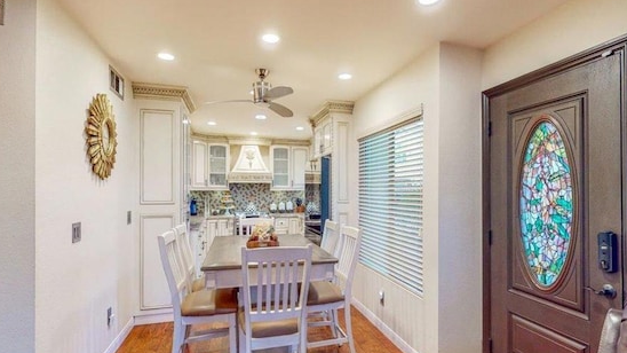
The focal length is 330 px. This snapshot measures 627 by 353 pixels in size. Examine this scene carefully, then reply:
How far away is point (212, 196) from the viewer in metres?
7.01

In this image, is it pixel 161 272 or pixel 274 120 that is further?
pixel 274 120

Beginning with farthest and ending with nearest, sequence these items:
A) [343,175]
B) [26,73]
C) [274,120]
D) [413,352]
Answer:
1. [274,120]
2. [343,175]
3. [413,352]
4. [26,73]

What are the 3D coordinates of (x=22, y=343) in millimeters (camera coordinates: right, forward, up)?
(-1501, 1692, -860)

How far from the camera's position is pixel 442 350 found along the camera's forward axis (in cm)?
237

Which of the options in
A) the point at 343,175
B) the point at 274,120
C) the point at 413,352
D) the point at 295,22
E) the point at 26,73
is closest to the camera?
the point at 26,73

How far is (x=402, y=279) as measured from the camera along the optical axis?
9.59ft

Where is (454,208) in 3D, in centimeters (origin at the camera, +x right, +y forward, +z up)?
(106, 244, -24)

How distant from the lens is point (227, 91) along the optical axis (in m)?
3.73

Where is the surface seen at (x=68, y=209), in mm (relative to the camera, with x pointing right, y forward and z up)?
(-1557, 2106, -210)

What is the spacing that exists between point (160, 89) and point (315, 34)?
201 cm

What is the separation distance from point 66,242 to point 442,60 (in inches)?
112

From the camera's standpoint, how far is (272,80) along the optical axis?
3.36 m

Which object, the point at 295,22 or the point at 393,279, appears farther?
the point at 393,279

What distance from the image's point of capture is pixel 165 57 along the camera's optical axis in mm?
2812

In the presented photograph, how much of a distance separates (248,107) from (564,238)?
3653 mm

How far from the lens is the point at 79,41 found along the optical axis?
7.50 ft

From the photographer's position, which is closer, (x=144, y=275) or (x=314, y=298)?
(x=314, y=298)

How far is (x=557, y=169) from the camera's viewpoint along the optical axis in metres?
1.94

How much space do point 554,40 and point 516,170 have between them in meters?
0.81

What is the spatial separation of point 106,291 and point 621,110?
3.67 metres

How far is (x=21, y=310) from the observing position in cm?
170

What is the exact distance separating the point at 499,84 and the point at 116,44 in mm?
2874
